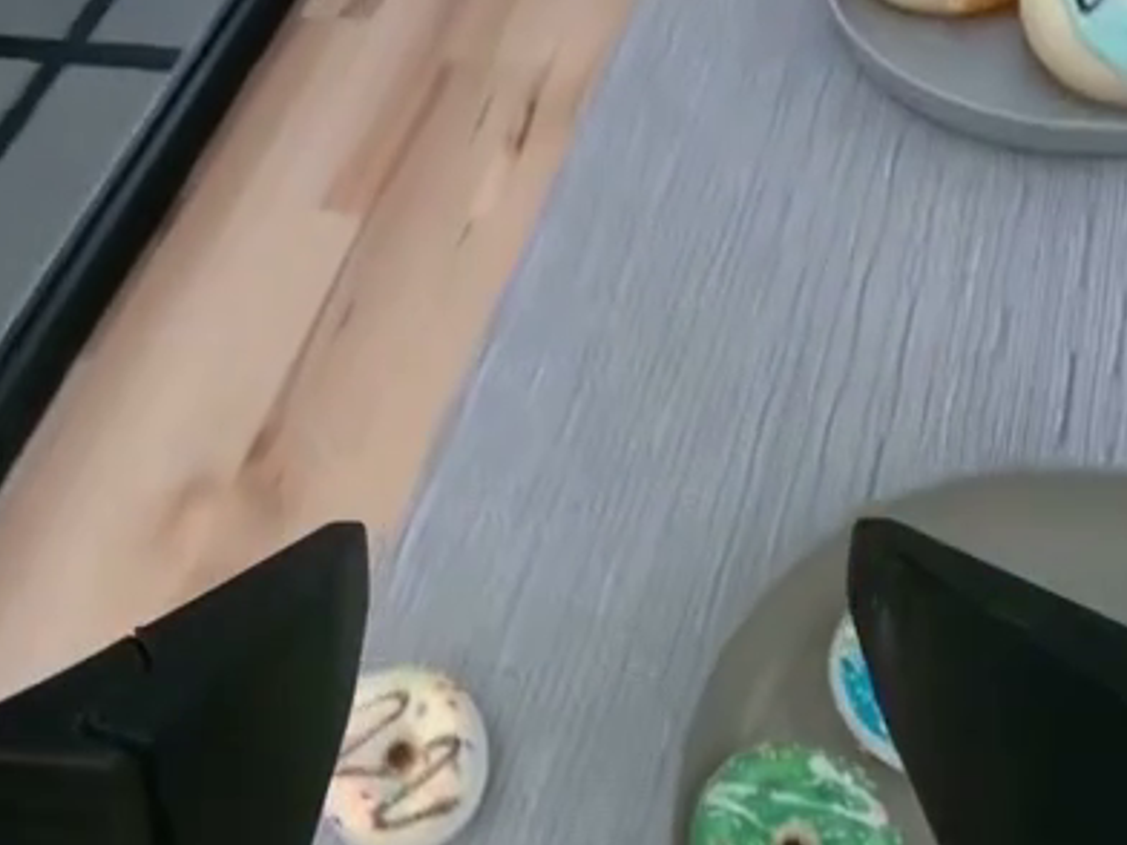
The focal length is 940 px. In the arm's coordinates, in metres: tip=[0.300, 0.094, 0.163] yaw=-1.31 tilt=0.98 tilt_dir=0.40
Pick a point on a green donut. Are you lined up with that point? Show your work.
Green donut: at (794, 840)
Where the gripper would land if it went straight down: (697, 818)
Offset right in the image ~ 0.022 m
Offset up in the image ~ -0.005 m
Image right, in the arm's axes = (cos(yaw), sin(yaw)) = (cos(-1.31), sin(-1.31)) = (0.258, -0.966)
Image up, in the arm's axes = (-sin(yaw), cos(yaw)) = (0.966, 0.258)
Move = offset right * image right + offset up * image up = 0.022 * (0.258, -0.966) + (-0.005) * (0.966, 0.258) = (0.001, -0.023) m
Target = tip + move = (0.300, 0.094) + (0.001, -0.023) = (0.301, 0.071) m
Length of the move = sqrt(0.001**2 + (-0.023)**2) = 0.023 m
Lined up (within 0.02 m)? 0.023 >= 0.02, so no
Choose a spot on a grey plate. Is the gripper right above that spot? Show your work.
Grey plate: at (955, 64)
Where the gripper would land if it went straight down: (697, 818)
Offset right in the image ~ 0.120 m
Offset up in the image ~ 0.251 m
Image right, in the arm's axes = (cos(yaw), sin(yaw)) = (cos(-1.31), sin(-1.31)) = (0.258, -0.966)
Image up, in the arm's axes = (-sin(yaw), cos(yaw)) = (0.966, 0.258)
Move = offset right * image right + offset up * image up = 0.120 * (0.258, -0.966) + 0.251 * (0.966, 0.258) = (0.273, -0.051) m
Target = tip + move = (0.300, 0.094) + (0.273, -0.051) = (0.573, 0.043) m
Length of the move = sqrt(0.273**2 + (-0.051)**2) = 0.278 m
Lined up (within 0.02 m)? 0.278 >= 0.02, so no
